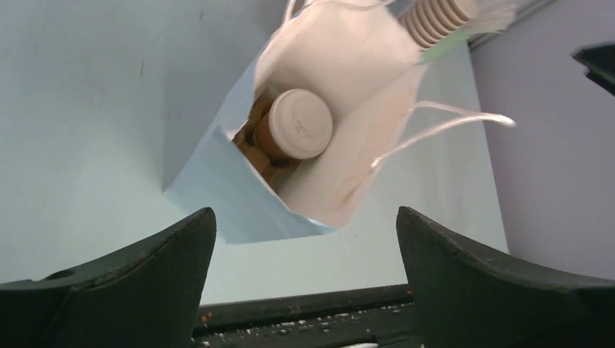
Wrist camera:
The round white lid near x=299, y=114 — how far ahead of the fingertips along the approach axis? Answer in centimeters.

22.5 cm.

